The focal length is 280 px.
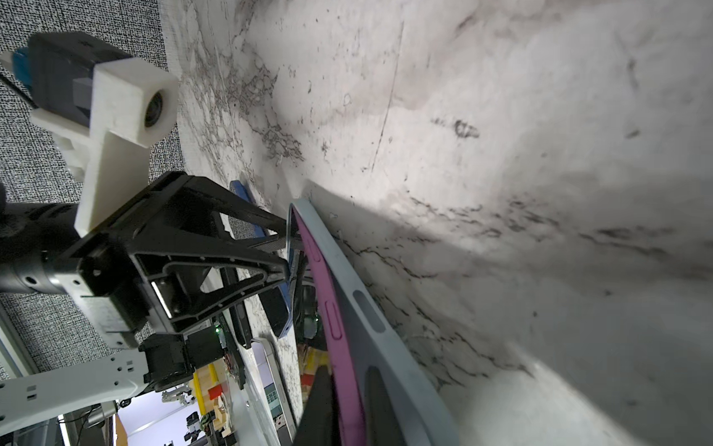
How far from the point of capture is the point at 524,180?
0.260 ft

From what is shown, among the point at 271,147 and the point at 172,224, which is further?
the point at 271,147

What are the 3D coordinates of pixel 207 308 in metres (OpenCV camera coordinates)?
(-0.092, 0.049, 0.172)

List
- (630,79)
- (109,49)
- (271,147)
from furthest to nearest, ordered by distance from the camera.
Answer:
(271,147), (109,49), (630,79)

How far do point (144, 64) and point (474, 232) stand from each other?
0.550ft

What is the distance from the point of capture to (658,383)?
0.065 m

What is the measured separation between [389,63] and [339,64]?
0.034 metres

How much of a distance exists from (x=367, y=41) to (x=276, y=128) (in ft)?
0.350

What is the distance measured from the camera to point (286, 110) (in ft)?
0.608

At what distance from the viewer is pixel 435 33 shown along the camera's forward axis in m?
0.092

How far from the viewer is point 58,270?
131mm

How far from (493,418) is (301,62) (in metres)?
0.181

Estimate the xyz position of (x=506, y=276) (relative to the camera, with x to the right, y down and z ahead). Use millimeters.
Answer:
(47, 16, 89)

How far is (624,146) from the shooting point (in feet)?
0.203

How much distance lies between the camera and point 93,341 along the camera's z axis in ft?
2.353

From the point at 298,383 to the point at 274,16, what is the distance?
0.285 meters

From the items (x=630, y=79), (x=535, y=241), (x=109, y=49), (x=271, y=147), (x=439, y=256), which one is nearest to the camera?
(x=630, y=79)

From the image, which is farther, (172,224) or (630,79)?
(172,224)

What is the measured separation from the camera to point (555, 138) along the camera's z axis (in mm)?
72

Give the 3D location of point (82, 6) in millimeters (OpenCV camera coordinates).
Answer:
(-487, -360, 492)

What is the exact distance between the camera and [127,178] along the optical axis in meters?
0.162

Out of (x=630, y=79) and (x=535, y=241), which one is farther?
(x=535, y=241)

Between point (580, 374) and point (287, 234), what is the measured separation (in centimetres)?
16.4
